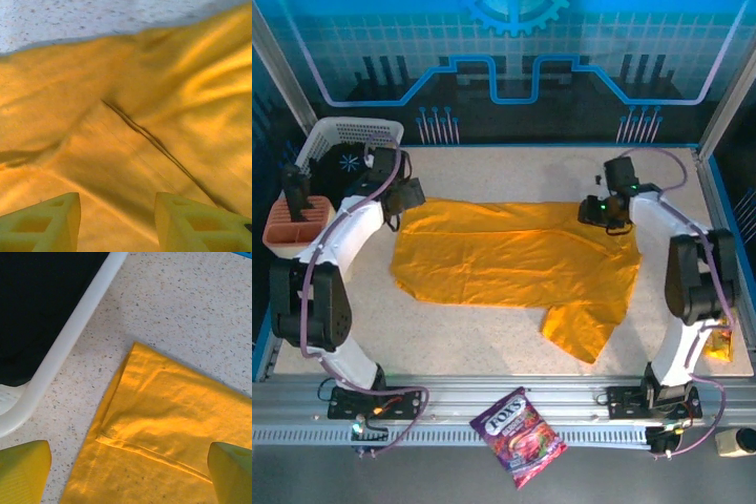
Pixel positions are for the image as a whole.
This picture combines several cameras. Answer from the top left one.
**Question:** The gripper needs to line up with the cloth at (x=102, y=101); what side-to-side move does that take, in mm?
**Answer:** 10 millimeters to the left

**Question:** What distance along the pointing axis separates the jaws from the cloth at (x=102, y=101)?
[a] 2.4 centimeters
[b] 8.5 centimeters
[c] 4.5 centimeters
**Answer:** [b]

